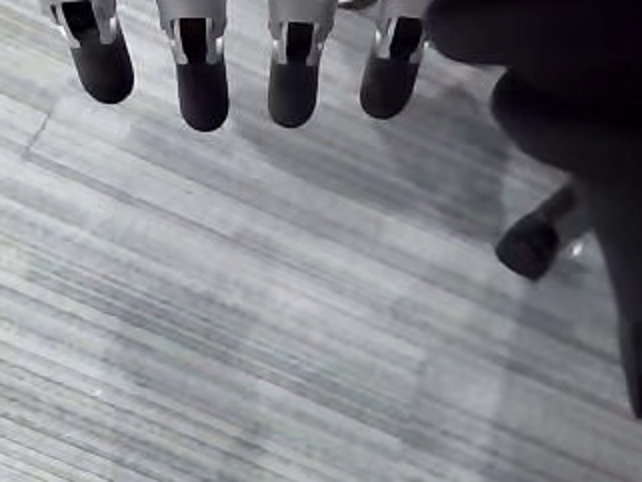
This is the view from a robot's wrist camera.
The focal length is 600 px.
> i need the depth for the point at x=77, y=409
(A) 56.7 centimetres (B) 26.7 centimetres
(A)
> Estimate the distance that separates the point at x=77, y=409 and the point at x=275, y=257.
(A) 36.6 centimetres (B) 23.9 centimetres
(B)
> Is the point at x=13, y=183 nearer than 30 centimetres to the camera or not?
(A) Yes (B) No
(B)
